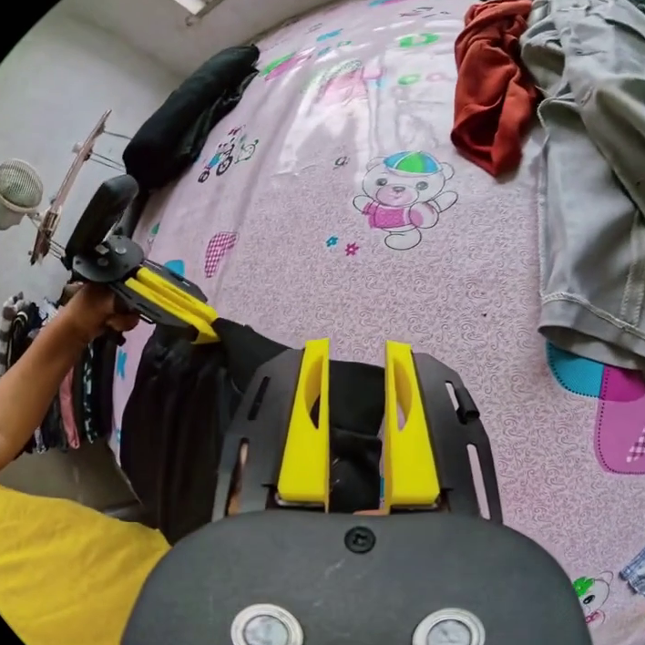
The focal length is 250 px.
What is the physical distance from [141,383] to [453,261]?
1.471ft

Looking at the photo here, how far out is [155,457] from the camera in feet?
0.945

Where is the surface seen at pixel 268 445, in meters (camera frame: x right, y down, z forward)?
(-0.017, 0.035, 0.069)

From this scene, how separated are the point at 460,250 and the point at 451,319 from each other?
0.063 metres

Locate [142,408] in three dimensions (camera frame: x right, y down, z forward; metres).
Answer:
(-0.279, 0.123, 0.324)

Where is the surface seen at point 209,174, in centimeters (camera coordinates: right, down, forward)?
(-25.0, -32.0, 48.0)

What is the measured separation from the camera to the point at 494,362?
167 mm

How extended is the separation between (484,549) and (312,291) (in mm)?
248

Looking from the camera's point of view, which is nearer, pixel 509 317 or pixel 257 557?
pixel 257 557

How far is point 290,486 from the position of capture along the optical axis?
0.057 meters

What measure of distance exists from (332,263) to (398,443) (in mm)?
214

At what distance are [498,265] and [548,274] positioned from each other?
47 millimetres

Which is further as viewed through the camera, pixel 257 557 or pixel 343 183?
pixel 343 183

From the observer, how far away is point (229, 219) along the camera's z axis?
0.383m

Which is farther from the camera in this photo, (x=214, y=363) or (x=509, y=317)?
(x=214, y=363)

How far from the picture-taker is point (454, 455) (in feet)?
0.197

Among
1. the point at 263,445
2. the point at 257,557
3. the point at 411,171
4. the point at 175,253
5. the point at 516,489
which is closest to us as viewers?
the point at 257,557

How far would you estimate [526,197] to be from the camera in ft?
0.566

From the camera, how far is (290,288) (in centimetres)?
28.4

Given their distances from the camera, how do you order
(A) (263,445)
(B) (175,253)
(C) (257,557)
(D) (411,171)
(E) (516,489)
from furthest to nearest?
(B) (175,253)
(D) (411,171)
(E) (516,489)
(A) (263,445)
(C) (257,557)

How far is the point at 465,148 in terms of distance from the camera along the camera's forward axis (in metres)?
0.205

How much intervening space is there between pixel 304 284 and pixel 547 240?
23.3cm

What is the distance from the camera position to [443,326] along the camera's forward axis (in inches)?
7.61
